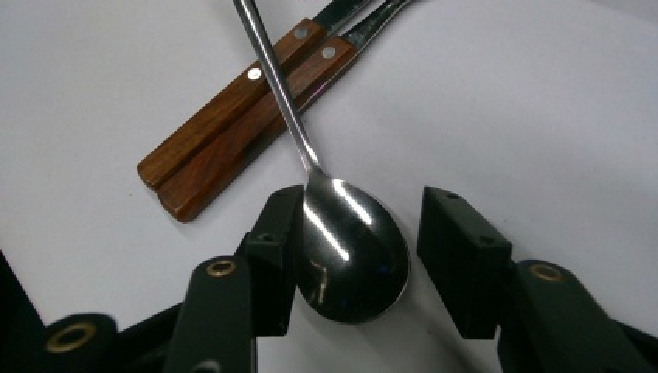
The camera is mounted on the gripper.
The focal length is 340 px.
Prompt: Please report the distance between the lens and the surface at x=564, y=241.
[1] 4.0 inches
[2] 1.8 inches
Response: [1] 4.0 inches

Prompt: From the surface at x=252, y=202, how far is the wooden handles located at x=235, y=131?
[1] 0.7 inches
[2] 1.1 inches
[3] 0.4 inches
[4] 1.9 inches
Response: [2] 1.1 inches

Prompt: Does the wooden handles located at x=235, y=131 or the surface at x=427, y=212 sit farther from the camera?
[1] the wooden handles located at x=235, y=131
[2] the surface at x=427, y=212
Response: [1] the wooden handles located at x=235, y=131

